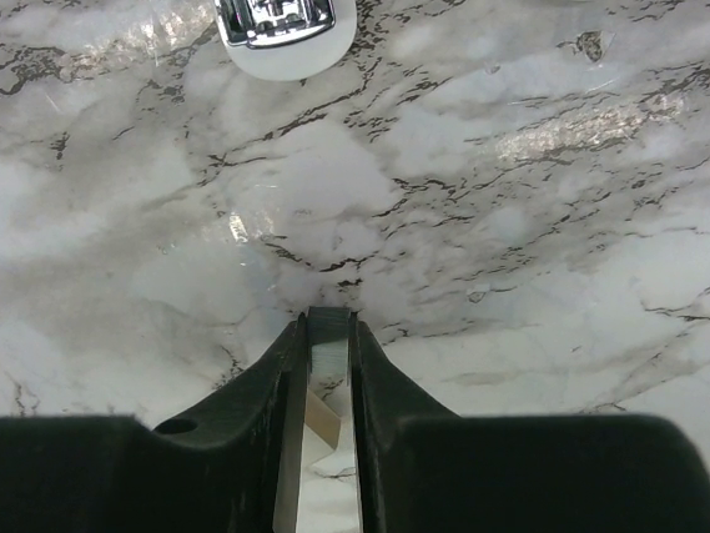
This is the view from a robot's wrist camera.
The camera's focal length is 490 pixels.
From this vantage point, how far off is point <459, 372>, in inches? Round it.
6 inches

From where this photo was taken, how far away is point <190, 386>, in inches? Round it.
6 inches

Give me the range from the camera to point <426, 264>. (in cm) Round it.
14 centimetres

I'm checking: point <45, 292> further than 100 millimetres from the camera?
yes

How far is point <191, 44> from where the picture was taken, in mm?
113 millimetres

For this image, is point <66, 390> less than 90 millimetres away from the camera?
no

